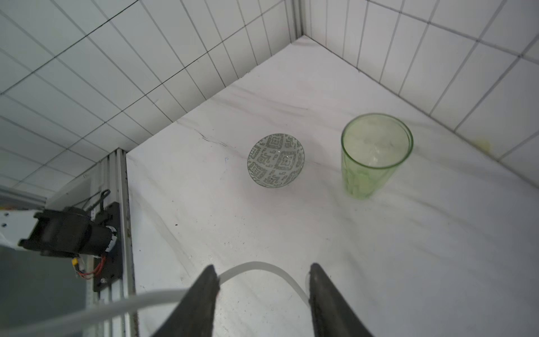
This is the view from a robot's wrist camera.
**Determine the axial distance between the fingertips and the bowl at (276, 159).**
That'd be 32.6 cm.

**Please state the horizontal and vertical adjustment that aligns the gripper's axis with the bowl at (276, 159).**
It's 2.7 cm right and 8.5 cm down.

